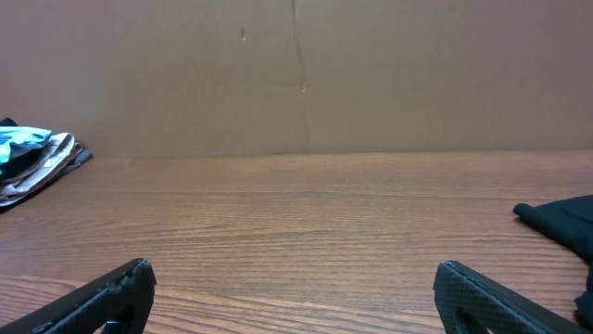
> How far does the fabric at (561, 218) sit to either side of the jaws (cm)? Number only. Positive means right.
31.9
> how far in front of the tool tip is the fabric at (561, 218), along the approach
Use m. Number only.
0.230
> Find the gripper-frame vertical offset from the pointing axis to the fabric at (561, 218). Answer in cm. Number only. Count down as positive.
13.5
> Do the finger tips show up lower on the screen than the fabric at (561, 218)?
yes
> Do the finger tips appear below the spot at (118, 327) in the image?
no
